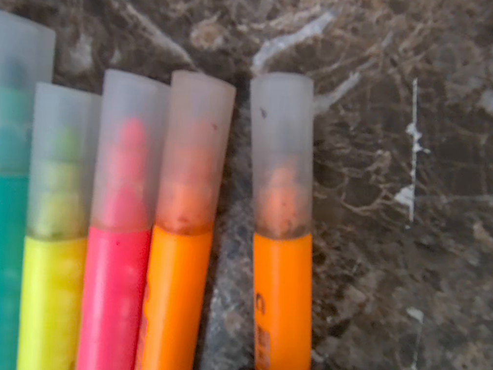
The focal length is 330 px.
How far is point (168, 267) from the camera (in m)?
0.08
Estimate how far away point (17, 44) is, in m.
0.08
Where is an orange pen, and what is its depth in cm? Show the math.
Location: (202, 95)
Edge pixels: (147, 281), (204, 288)
Size in pixels = √((204 - 147)² + (288 - 281)²) = 57 px
True size ≈ 1.4 cm
Depth = focal length · true size / size in pixels = 330 · 1.4 / 57 = 8.1 cm
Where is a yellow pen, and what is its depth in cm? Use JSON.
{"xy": [66, 107], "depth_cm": 7.9}
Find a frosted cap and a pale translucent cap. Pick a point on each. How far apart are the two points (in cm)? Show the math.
Frosted cap: at (134, 118), depth ≈ 8.0 cm
Pale translucent cap: at (13, 63), depth ≈ 8.2 cm
Difference in the image plane ≈ 3.4 cm
Depth difference = 8.2 - 8.0 = 0.2 cm
Distance = √(difference in the image plane² + depth difference²) = √(3.4² + 0.2²) = 3.4 cm
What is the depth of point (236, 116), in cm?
8.9
